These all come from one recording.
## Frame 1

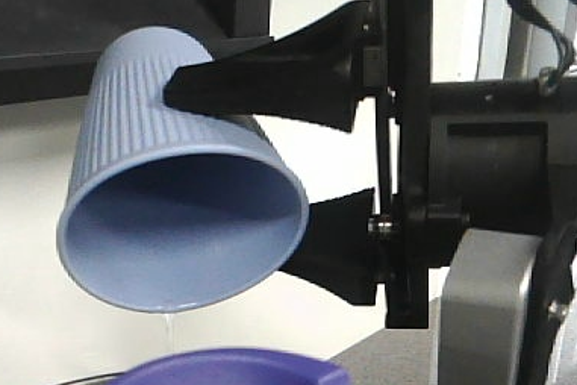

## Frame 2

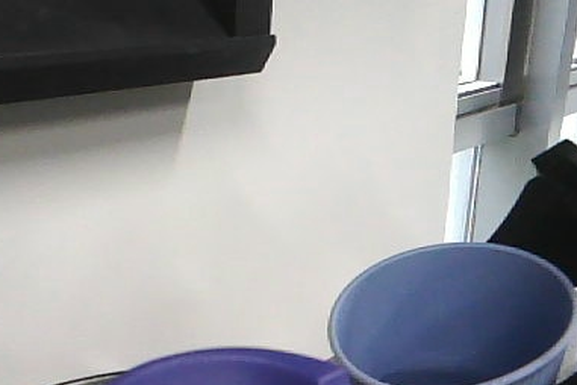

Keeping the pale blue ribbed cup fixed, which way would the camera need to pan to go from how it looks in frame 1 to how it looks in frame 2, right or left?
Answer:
left
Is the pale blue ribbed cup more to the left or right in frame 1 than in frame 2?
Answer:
left
